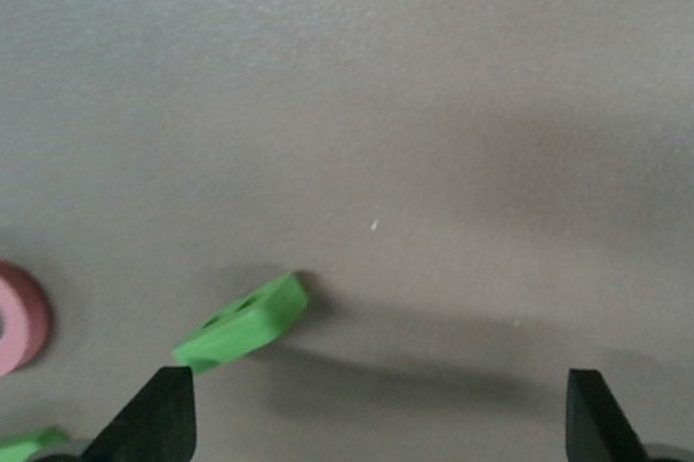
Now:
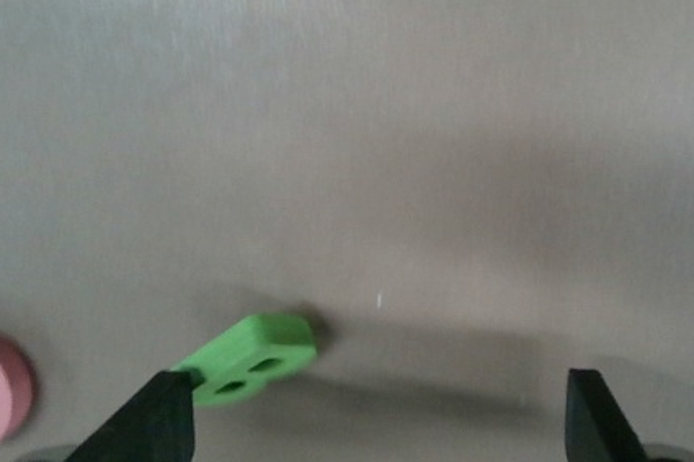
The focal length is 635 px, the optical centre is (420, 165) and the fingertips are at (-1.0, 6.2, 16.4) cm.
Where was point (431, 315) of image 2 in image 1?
[432, 286]
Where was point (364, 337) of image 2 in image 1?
[366, 305]
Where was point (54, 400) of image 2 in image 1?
[68, 331]
